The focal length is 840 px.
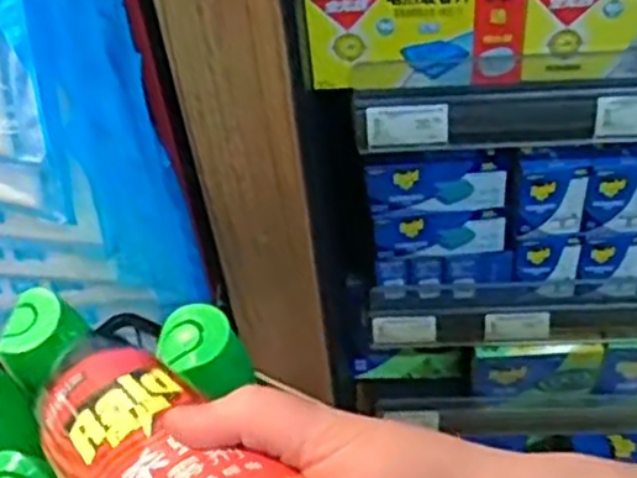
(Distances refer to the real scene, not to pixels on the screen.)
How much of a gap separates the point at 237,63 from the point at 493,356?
512 millimetres

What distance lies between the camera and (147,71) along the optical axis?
603 millimetres

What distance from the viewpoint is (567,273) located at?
86.5 cm

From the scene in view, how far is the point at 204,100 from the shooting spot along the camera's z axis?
1.973ft

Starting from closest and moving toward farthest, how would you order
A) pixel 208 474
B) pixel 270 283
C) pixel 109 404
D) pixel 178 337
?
pixel 208 474
pixel 109 404
pixel 178 337
pixel 270 283

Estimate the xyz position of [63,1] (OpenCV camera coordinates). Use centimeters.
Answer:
(-15.1, -14.0, 49.5)

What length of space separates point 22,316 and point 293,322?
11.38 inches

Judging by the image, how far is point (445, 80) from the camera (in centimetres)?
68.3

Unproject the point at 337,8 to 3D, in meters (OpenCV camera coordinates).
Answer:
(0.015, -0.177, 0.641)

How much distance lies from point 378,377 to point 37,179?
2.100ft

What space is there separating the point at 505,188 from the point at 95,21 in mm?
417

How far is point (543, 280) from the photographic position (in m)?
0.872

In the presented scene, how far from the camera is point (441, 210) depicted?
2.621 feet

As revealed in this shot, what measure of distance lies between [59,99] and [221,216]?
0.654ft

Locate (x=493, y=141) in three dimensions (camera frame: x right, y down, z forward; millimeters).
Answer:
(154, -86, 739)

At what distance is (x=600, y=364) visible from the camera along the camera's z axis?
961 millimetres

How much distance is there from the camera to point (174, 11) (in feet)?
1.798

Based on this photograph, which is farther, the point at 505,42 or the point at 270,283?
the point at 270,283

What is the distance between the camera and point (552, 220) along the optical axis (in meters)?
0.802

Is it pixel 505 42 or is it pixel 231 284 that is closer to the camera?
pixel 505 42

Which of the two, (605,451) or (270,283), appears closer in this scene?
(270,283)

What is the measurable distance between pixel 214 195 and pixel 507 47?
0.859 ft

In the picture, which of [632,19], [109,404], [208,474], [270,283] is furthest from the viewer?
[270,283]
